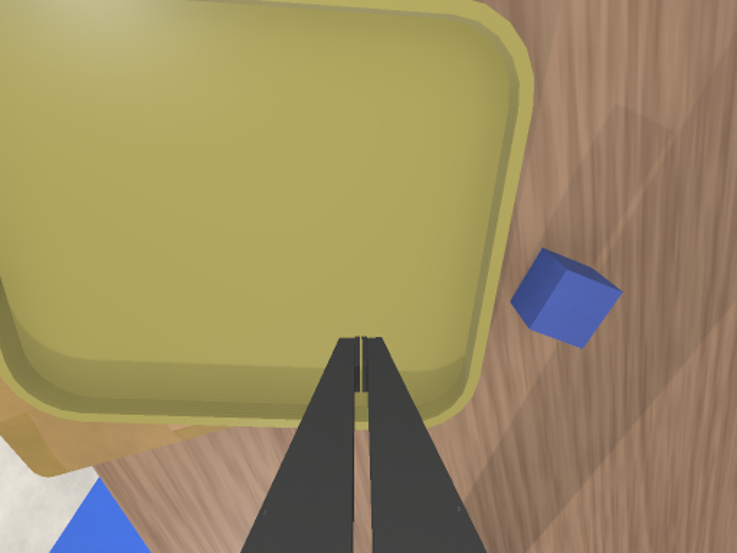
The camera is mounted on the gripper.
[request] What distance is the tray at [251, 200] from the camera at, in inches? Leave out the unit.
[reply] 9.9
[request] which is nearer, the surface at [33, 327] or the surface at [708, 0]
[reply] surface at [708, 0]
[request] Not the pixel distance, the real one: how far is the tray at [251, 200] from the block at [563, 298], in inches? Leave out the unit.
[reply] 7.4
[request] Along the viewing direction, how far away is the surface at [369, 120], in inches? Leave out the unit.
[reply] 9.2
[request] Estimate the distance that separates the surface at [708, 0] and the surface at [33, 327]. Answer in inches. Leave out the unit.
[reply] 17.0
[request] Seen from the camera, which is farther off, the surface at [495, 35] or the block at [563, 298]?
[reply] block at [563, 298]
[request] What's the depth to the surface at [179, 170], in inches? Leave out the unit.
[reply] 9.6
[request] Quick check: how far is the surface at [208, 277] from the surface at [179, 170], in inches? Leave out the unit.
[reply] 2.6
